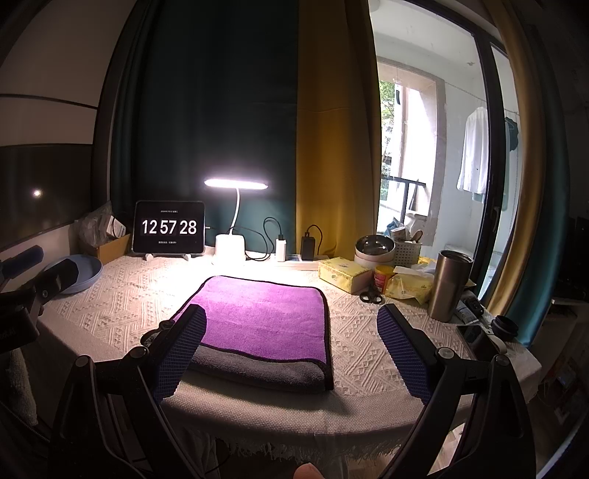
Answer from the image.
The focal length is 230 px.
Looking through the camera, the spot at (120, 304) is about 14.6 inches away.
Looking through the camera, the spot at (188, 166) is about 26.5 inches away.
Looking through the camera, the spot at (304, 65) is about 21.8 inches away.
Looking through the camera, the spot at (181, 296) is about 17.9 inches away.
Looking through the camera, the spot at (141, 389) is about 1.9 inches away.
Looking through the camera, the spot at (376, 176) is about 25.4 inches away.
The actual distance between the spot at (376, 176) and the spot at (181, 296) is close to 24.9 inches.
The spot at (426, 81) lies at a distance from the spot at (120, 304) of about 117.4 inches.
